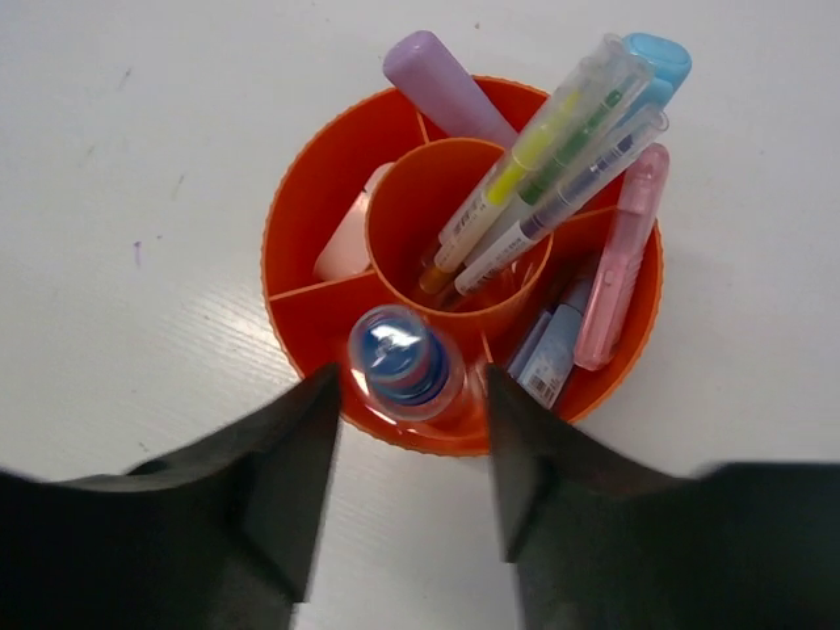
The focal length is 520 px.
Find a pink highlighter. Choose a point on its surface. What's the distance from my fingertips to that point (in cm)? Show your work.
Where the fingertips would meet: at (411, 377), depth ≈ 14.9 cm
Pink highlighter: at (646, 177), depth ≈ 17.2 cm
Ahead = object depth − fingertip depth = 17.2 − 14.9 = 2.3 cm
Right of the fingertips ≈ 7.8 cm
Down from the fingertips ≈ -6.4 cm
Distance = √(ahead² + right² + down²) = √(2.3² + 7.8² + (-6.4)²) = 10.3 cm
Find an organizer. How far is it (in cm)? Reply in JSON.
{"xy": [436, 169], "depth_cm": 18.0}
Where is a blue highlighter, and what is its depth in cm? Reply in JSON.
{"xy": [670, 59], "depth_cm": 14.6}
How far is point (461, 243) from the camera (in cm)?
18.3
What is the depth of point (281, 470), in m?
0.09
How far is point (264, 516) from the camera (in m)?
0.08
